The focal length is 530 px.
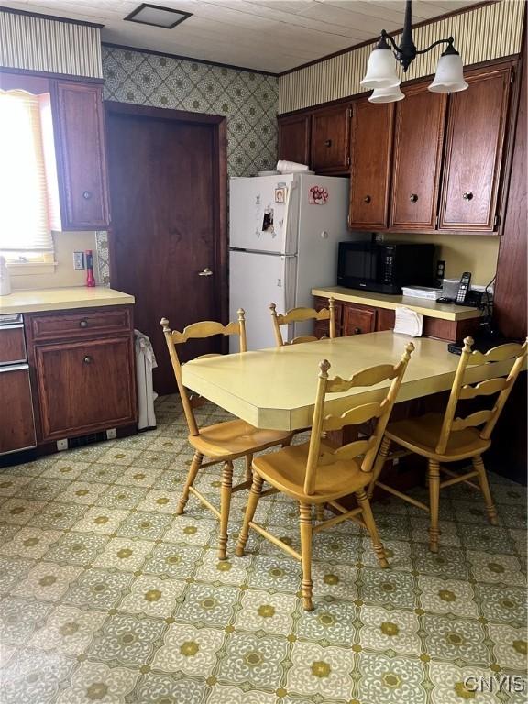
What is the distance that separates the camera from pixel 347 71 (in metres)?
3.69

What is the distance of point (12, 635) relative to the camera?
1827 millimetres

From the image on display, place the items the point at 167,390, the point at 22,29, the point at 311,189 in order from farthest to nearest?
the point at 167,390 > the point at 311,189 > the point at 22,29

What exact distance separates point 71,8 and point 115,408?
2318mm

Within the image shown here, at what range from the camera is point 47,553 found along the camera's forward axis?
2.28m

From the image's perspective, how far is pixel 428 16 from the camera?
3.04 meters

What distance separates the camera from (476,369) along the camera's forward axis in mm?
2354

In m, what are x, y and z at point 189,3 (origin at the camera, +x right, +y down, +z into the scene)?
(-0.40, -1.87, 2.82)

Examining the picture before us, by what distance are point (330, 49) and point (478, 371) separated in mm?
2587

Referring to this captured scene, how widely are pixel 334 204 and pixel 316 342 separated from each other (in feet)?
4.82

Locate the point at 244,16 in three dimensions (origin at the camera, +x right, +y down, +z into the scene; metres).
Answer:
(-0.11, -1.91, 3.01)

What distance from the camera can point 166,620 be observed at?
6.24 ft

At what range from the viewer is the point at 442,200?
3.18 meters

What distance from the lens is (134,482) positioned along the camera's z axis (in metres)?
2.89

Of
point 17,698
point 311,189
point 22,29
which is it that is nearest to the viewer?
point 17,698

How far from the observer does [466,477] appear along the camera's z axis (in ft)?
8.14

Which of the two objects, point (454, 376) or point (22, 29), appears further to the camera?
point (22, 29)

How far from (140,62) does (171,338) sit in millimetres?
2383

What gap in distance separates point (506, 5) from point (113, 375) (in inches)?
118

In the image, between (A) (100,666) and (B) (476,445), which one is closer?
(A) (100,666)

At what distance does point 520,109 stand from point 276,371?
75.7 inches

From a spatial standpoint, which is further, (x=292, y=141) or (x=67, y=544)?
(x=292, y=141)

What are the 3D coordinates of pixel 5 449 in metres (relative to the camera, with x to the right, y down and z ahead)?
(-1.47, 0.56, 3.01)
